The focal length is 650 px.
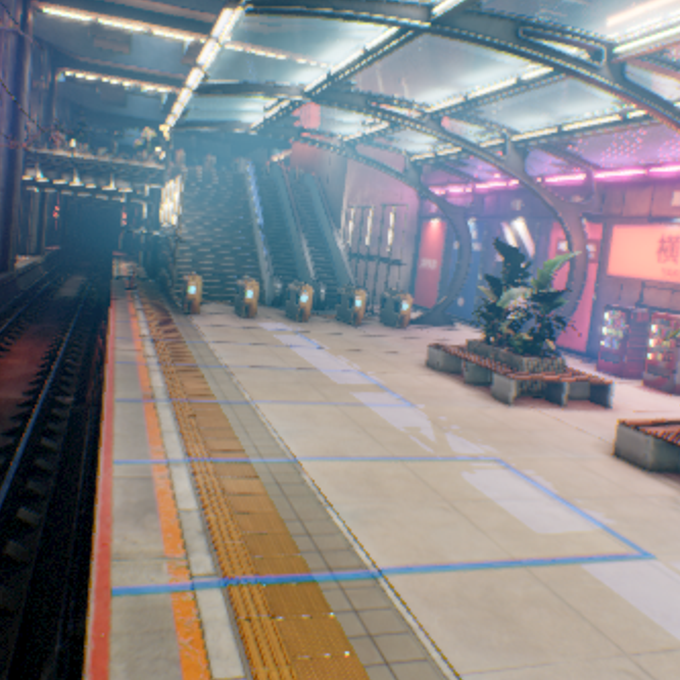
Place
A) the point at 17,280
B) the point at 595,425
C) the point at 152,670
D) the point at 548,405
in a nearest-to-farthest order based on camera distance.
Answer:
1. the point at 152,670
2. the point at 595,425
3. the point at 548,405
4. the point at 17,280

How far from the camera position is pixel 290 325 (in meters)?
22.5

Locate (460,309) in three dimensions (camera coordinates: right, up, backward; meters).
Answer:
(5.43, 1.49, -29.59)

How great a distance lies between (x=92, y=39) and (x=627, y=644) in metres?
45.2

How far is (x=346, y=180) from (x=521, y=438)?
23689 millimetres

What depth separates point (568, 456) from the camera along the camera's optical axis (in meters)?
10.7

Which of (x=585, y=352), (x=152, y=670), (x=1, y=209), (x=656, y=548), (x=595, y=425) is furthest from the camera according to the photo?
(x=1, y=209)

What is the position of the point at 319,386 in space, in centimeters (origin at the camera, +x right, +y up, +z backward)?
(-43, -92, -1364)

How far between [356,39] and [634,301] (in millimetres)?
20556

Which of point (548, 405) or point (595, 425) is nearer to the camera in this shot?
point (595, 425)

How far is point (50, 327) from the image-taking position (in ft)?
78.8

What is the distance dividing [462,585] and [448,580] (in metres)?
0.13

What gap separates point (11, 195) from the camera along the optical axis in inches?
1169

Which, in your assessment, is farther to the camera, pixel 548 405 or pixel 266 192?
pixel 266 192

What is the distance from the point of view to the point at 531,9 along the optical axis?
27176 millimetres

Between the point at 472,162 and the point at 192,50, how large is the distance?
18517 millimetres

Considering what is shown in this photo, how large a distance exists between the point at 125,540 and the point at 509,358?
10734 millimetres

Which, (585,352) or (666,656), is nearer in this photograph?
(666,656)

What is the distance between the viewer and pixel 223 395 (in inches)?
480

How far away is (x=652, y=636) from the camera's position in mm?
5766

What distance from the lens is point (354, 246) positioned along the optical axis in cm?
3363

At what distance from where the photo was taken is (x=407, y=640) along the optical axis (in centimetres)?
533

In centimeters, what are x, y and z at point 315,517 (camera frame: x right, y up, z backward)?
(-27, -192, -736)
